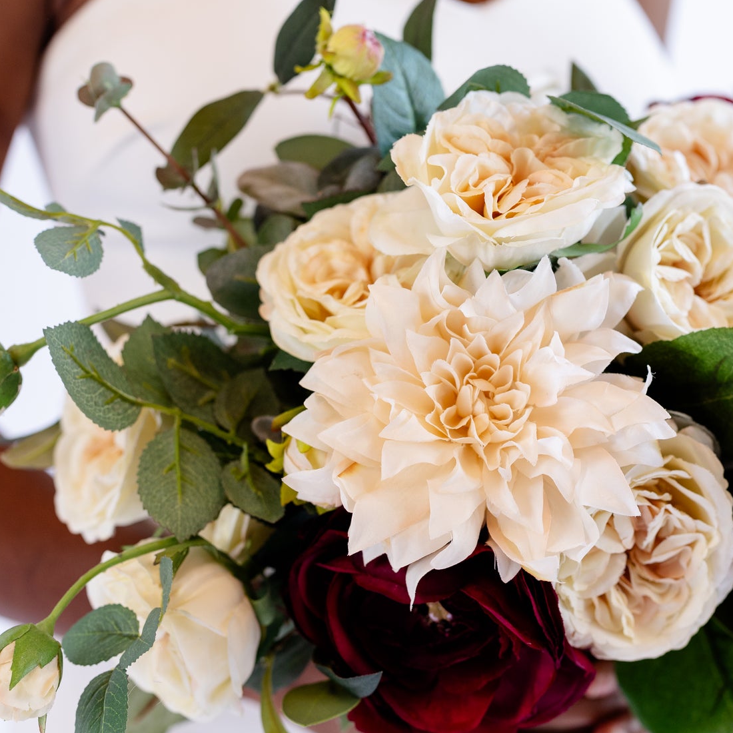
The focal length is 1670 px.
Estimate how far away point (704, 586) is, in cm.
56.3
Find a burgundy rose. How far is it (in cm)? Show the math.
Pixel: (438, 643)
Edges: (288, 589), (579, 697)
Apparent size = sqrt((579 - 288)^2 + (697 - 589)^2) = 310 px
Physical size ≈ 10.6 cm
Distance from the camera = focal length * physical size / apparent size = 1670 * 10.6 / 310 = 57.1 cm
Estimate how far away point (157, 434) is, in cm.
59.0
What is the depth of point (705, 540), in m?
0.558
